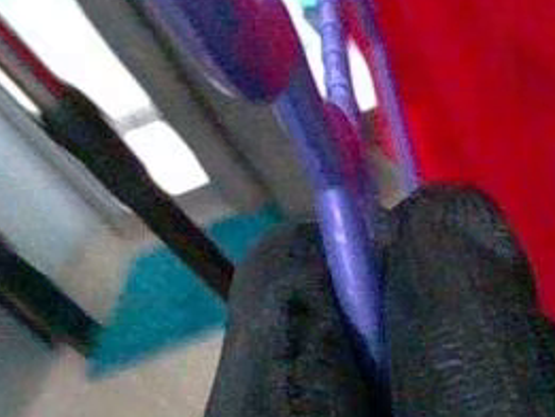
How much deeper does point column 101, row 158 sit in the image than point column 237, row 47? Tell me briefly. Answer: The gap is 46.1cm.
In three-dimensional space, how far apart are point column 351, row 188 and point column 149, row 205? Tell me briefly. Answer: Just about 46.9cm.
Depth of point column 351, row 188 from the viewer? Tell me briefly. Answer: Around 8.2cm.
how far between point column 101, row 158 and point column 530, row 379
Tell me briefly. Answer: Somewhere around 48.1cm.
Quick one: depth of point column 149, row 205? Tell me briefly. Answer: Depth: 54.3cm.
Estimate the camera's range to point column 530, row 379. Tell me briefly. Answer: 6.1cm.
